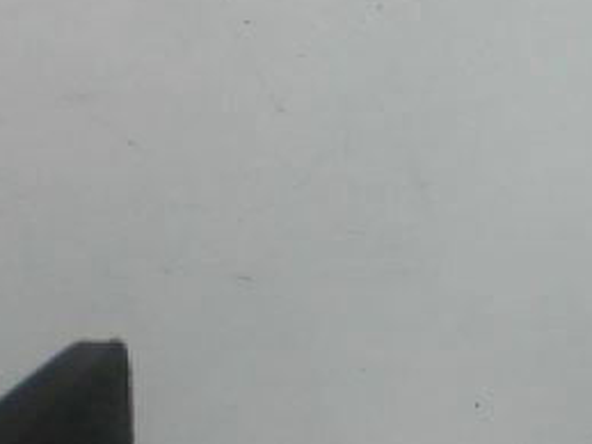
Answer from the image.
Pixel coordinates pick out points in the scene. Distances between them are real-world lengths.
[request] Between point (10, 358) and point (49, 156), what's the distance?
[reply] 88 mm
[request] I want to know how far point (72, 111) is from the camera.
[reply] 484 mm
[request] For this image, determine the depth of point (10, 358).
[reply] 421 mm
